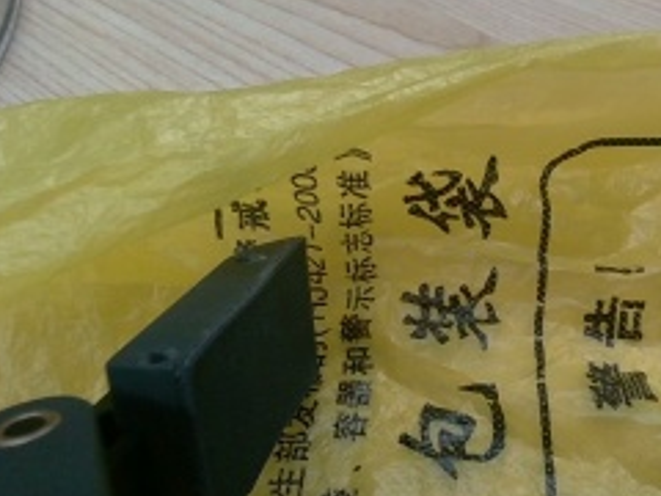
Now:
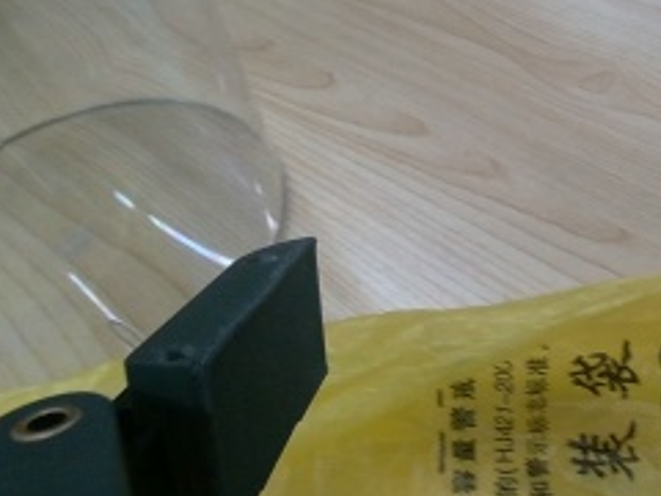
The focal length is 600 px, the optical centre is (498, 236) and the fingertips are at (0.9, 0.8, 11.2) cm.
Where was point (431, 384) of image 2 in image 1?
[200, 204]
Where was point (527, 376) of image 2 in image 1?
[340, 198]
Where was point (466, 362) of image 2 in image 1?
[247, 170]
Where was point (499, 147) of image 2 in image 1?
out of view
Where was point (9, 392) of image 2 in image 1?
out of view
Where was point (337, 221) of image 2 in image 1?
[89, 31]
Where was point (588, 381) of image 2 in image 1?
[431, 211]
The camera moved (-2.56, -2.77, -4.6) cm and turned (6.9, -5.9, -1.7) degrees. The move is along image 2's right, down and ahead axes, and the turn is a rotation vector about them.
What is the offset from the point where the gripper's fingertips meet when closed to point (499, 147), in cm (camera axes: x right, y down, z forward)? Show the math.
Same point in image 1: out of view, so can't triangulate
Depth by eye ≈ 21.2 cm
Right of the camera = (x - centre x) · depth / focal length = (499 - 498) · 21.2 / 600 = 0.0 cm
Down from the camera = (y - centre y) · depth / focal length = (147 - 236) · 21.2 / 600 = -3.1 cm
Offset = (right, down, depth) - fingertips = (0.0, -3.1, 21.2) - (0.9, 0.8, 11.2) = (-0.9, -3.9, 10.0) cm
Is that point where the fingertips would close? no
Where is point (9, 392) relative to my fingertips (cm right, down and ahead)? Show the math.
Same point in image 1: out of view, so can't triangulate
Depth by eye ≈ 16.6 cm
Right of the camera ≈ -13.7 cm
Down from the camera ≈ 4.4 cm
Offset = (right, down, depth) - fingertips = (-13.7, 4.4, 16.6) - (0.9, 0.8, 11.2) = (-14.6, 3.6, 5.4) cm
Is that point where the fingertips would close? no
